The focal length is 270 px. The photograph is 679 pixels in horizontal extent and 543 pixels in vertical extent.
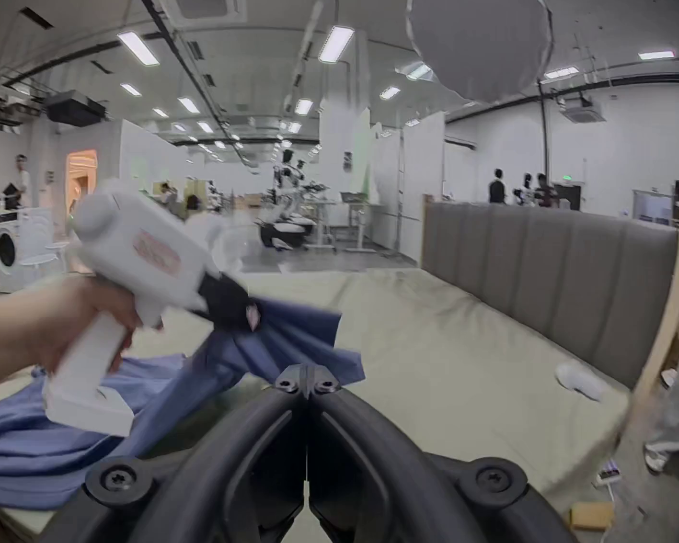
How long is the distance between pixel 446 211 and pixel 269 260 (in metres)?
2.742

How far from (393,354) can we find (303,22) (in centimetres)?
755.2

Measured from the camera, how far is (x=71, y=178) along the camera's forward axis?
15.797 feet

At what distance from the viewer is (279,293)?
0.956 metres

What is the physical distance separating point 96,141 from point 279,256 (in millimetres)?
6641

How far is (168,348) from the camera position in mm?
532

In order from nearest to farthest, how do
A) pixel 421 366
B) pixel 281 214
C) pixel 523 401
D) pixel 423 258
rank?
pixel 523 401
pixel 421 366
pixel 423 258
pixel 281 214

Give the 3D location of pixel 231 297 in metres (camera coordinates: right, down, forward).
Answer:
(-0.112, 0.028, 0.267)

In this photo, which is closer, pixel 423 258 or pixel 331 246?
pixel 423 258

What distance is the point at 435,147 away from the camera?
8.829 feet

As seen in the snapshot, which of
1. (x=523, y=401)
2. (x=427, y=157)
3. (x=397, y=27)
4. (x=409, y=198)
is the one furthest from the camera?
(x=397, y=27)

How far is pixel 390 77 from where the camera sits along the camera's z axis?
7215mm

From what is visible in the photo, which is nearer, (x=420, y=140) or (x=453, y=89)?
(x=453, y=89)

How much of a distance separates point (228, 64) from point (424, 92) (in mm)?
6633

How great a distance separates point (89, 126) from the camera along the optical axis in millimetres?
4533

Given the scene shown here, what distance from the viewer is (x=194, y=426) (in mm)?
337

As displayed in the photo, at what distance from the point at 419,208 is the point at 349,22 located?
5540mm

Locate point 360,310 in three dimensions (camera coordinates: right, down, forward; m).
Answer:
(0.067, 0.120, 0.849)

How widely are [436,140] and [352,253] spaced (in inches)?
79.22

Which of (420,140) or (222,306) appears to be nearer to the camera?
(222,306)

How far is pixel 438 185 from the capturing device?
8.942 ft

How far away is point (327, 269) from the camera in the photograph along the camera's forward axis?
10.286ft

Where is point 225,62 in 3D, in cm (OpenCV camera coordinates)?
(-328.8, -633.4, 612.6)
